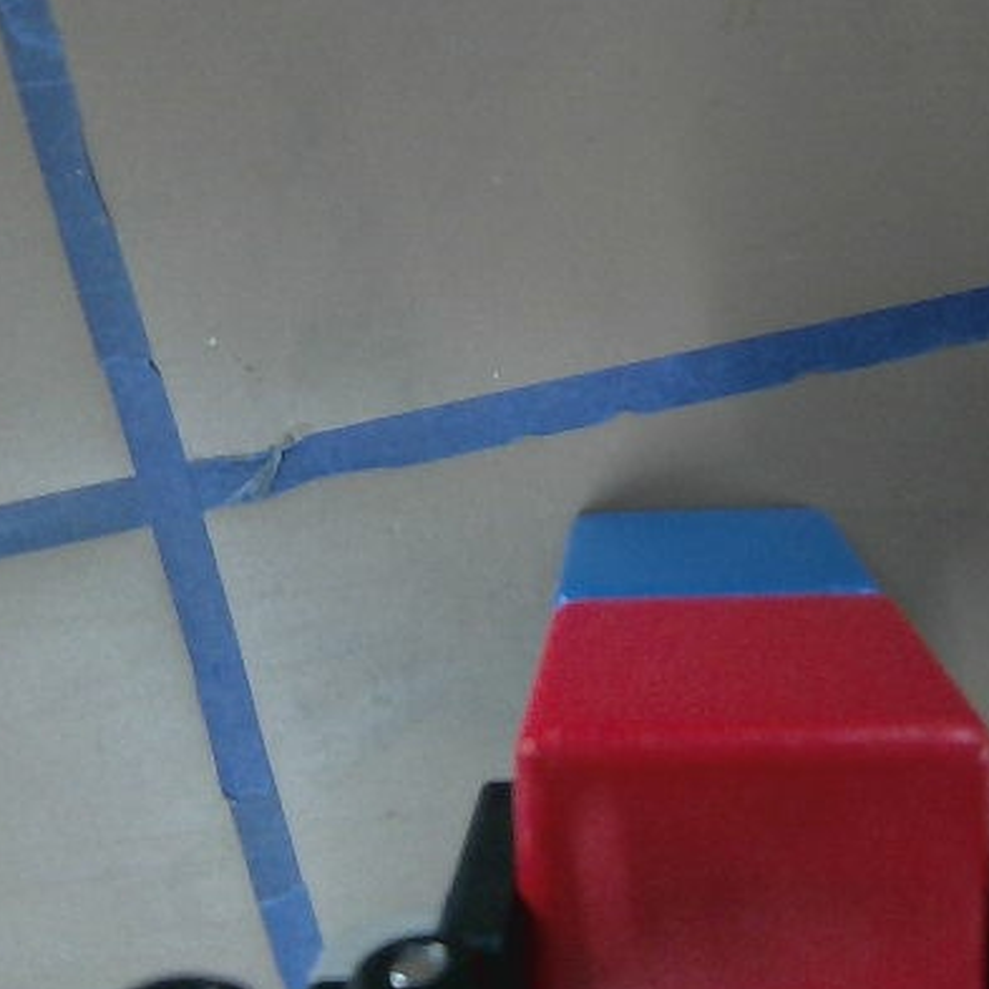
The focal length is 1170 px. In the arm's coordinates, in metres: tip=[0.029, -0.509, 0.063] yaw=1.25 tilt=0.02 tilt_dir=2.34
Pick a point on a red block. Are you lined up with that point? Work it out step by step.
Red block: pixel (758, 824)
Going straight down, the gripper lands at: (735, 839)
Error right in the picture ~ -0.001 m
Error up in the picture ~ 0.018 m
Picture right, in the arm's axes = (cos(yaw), sin(yaw)) = (cos(1.25), sin(1.25)) = (0.315, 0.949)
Picture up, in the arm's axes = (-sin(yaw), cos(yaw)) = (-0.949, 0.315)
Move = error right * picture right + error up * picture up = -0.001 * (0.315, 0.949) + 0.018 * (-0.949, 0.315) = (-0.017, 0.005) m
Goal = tip + move = (0.029, -0.509) + (-0.017, 0.005) = (0.012, -0.504) m
Length of the move = sqrt((-0.017)**2 + 0.005**2) = 0.018 m
Lined up (within 0.02 m)? 0.018 < 0.02, so yes
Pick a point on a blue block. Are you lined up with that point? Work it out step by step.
Blue block: pixel (713, 554)
Going straight down, the gripper lands at: (735, 839)
Error right in the picture ~ -0.001 m
Error up in the picture ~ 0.031 m
Picture right, in the arm's axes = (cos(yaw), sin(yaw)) = (cos(1.25), sin(1.25)) = (0.315, 0.949)
Picture up, in the arm's axes = (-sin(yaw), cos(yaw)) = (-0.949, 0.315)
Move = error right * picture right + error up * picture up = -0.001 * (0.315, 0.949) + 0.031 * (-0.949, 0.315) = (-0.030, 0.009) m
Goal = tip + move = (0.029, -0.509) + (-0.030, 0.009) = (-0.001, -0.500) m
Length of the move = sqrt((-0.030)**2 + 0.009**2) = 0.031 m
Lined up (within 0.02 m)? 0.031 >= 0.02, so no
